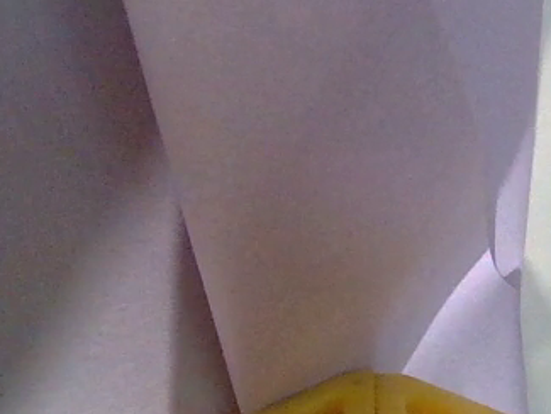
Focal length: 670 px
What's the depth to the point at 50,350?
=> The point at 50,350 sits about 6.8 centimeters away.
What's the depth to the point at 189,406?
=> The point at 189,406 sits about 7.9 centimeters away.
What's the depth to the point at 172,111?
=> The point at 172,111 sits about 6.9 centimeters away.
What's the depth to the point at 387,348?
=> The point at 387,348 sits about 9.6 centimeters away.
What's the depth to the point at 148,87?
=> The point at 148,87 sits about 6.7 centimeters away.
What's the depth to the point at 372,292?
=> The point at 372,292 sits about 9.1 centimeters away.
